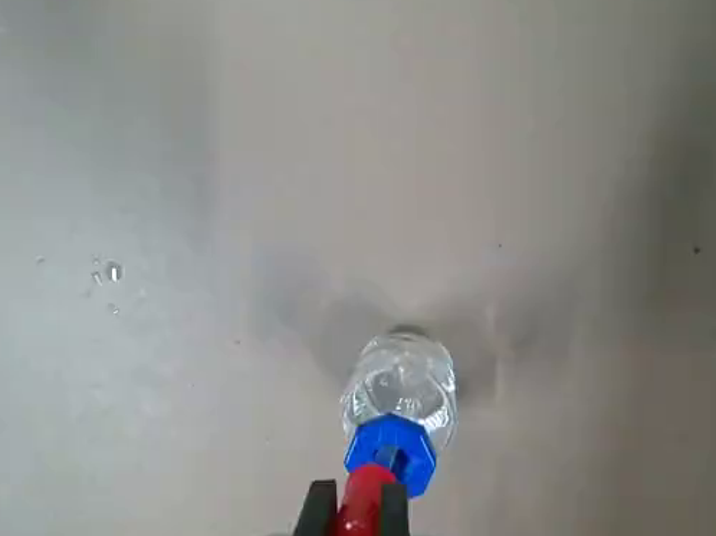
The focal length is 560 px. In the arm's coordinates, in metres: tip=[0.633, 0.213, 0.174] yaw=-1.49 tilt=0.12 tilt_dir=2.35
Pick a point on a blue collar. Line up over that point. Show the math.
Blue collar: at (393, 453)
Going straight down, the gripper lands at: (384, 423)
Gap right in the image ≈ 0.004 m
Gap up in the image ≈ -0.010 m
Image right, in the arm's axes = (cos(yaw), sin(yaw)) = (cos(-1.49), sin(-1.49)) = (0.081, -0.997)
Image up, in the arm's axes = (-sin(yaw), cos(yaw)) = (0.997, 0.081)
Move = gap right × image right + gap up × image up = 0.004 × (0.081, -0.997) + (-0.010) × (0.997, 0.081) = (-0.010, -0.005) m
Goal = tip + move = (0.633, 0.213) + (-0.010, -0.005) = (0.623, 0.208) m
Length of the move = √((-0.010)² + (-0.005)²) = 0.011 m
Already lined up (within 0.02 m)? 0.011 < 0.02, so yes
